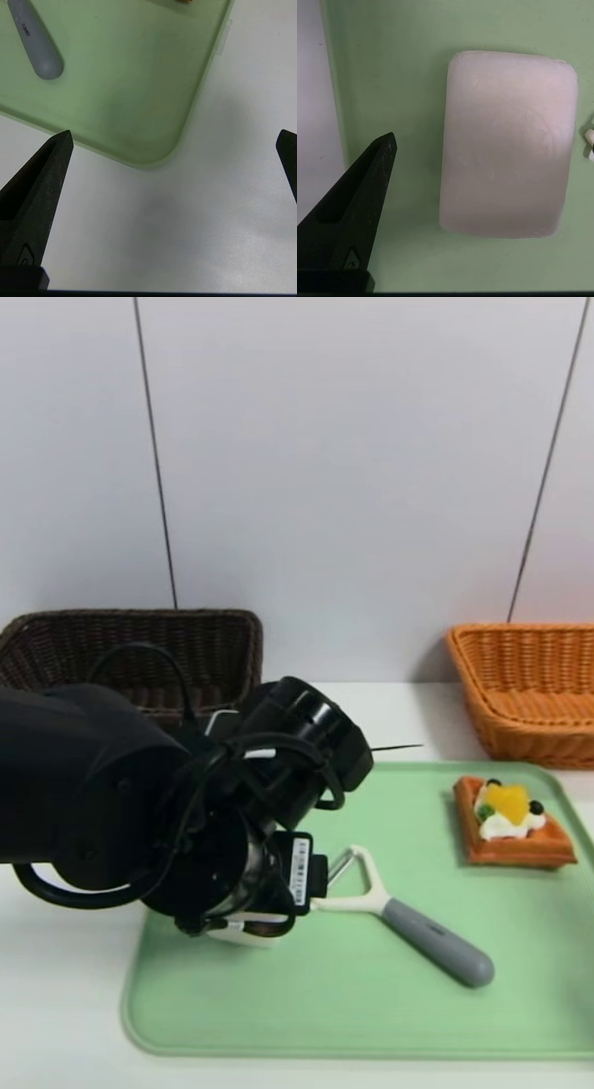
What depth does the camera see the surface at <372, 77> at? About 5.9 inches.
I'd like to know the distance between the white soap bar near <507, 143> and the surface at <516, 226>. Straight line: 1.6 inches.
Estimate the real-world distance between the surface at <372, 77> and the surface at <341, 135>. 1.5 inches
